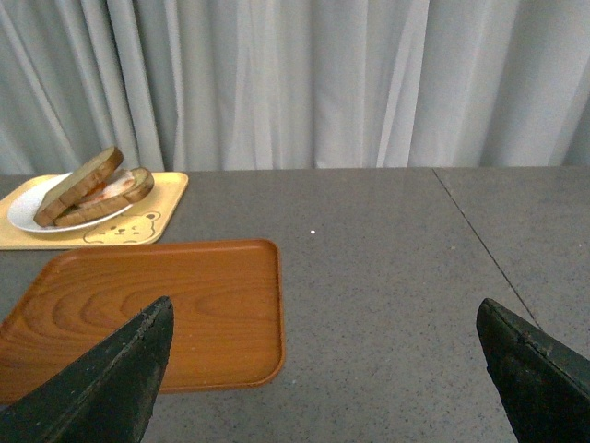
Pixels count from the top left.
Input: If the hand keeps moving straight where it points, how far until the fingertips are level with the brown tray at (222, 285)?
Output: Looks like 27.8 cm.
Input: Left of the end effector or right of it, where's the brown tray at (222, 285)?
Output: Going by the photo, left.
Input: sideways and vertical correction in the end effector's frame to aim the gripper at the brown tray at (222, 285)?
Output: It's 9.8 cm to the left and 22.0 cm down in the gripper's frame.
